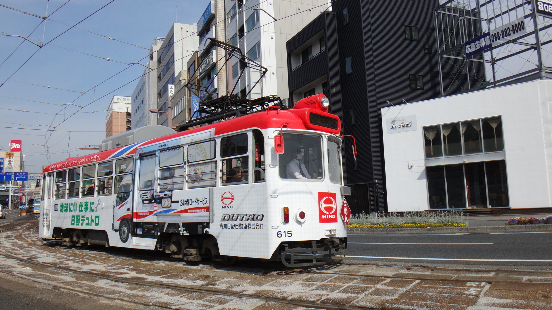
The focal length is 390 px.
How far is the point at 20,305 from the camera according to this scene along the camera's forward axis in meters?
5.91

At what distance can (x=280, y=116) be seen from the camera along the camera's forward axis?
7.17 metres

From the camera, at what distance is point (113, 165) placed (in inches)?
432

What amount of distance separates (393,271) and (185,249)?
4.27 meters

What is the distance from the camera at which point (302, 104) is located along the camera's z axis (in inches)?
326

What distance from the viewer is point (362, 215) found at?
73.6 feet

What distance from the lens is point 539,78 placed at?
20.2 metres

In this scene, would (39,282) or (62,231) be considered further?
(62,231)

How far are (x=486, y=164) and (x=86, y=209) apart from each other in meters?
19.2

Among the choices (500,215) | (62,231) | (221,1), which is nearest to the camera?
(62,231)

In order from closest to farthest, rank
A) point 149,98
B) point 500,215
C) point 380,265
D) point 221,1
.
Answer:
point 380,265 < point 500,215 < point 221,1 < point 149,98

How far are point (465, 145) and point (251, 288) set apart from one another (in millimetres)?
19022

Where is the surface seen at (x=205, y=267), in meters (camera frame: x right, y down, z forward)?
(-1.47, 2.35, 8.21)

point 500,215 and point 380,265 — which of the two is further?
point 500,215

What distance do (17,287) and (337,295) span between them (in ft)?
19.3

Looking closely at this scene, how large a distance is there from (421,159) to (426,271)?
17.4 m

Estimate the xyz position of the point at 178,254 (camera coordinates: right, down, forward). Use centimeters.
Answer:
(-220, 226, 889)

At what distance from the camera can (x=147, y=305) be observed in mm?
5500

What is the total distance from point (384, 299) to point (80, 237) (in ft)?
35.4

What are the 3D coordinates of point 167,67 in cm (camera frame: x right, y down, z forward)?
(-1658, -1345, 6019)

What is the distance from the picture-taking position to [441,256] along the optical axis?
8312 millimetres

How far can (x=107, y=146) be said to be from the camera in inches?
489

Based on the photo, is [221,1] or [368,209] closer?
[368,209]
